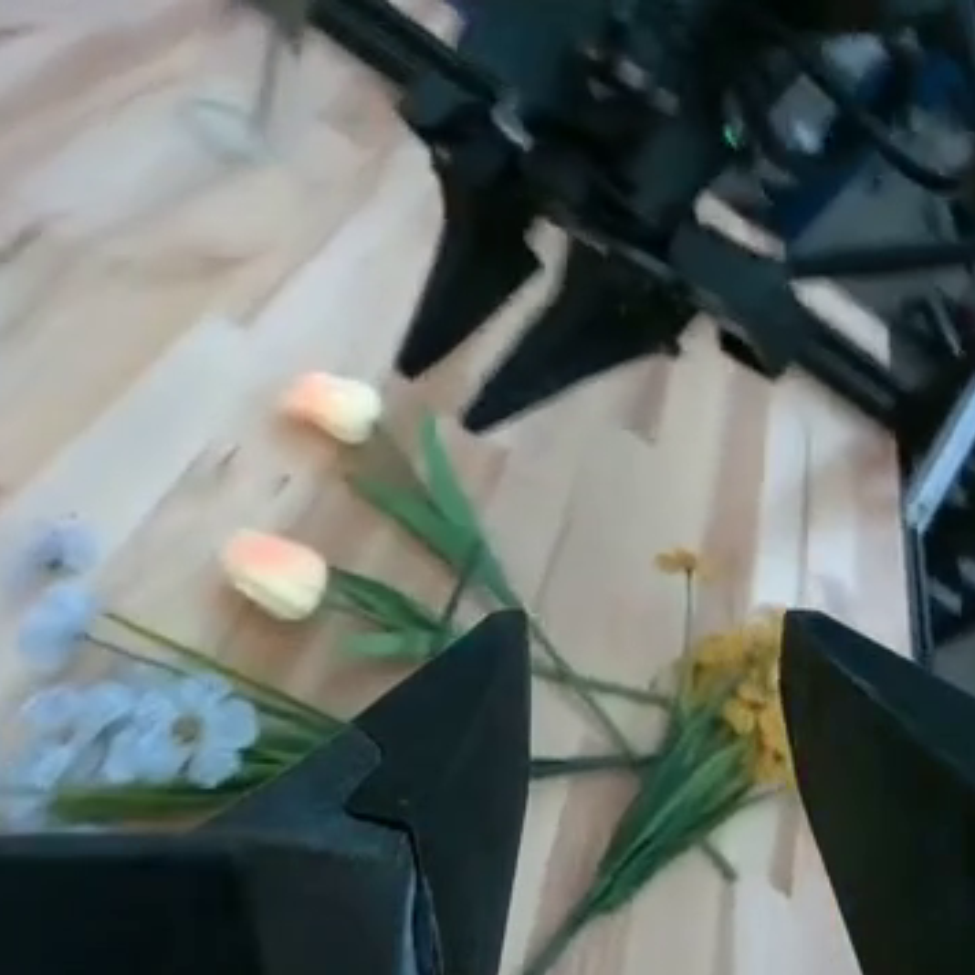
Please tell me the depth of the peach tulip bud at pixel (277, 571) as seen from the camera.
36.3 centimeters
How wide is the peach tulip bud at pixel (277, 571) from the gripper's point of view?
4.1 centimeters
